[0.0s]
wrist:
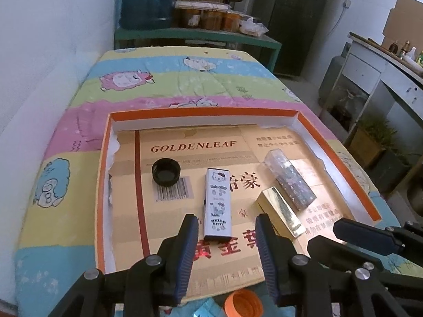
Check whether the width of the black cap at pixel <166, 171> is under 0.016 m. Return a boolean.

false

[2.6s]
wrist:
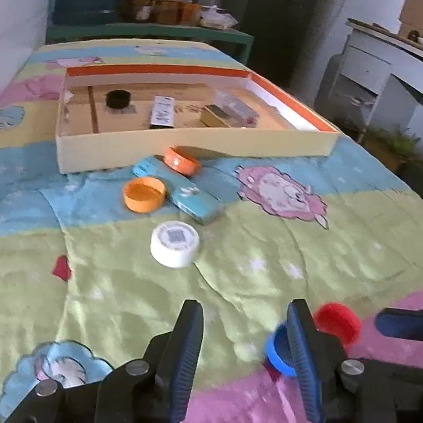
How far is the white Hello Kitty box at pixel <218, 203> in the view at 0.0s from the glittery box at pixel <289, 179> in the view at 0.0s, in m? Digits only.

0.091

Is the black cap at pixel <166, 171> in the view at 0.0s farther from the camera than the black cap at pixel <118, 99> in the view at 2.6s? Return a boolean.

false

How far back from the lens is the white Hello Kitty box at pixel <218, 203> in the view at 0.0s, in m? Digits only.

0.201

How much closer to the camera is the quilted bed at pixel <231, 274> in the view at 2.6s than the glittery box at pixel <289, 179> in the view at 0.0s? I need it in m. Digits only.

0.045

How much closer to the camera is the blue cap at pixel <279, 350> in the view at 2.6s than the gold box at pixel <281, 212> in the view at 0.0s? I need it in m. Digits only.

0.054

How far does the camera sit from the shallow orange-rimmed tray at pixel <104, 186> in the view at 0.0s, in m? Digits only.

0.180

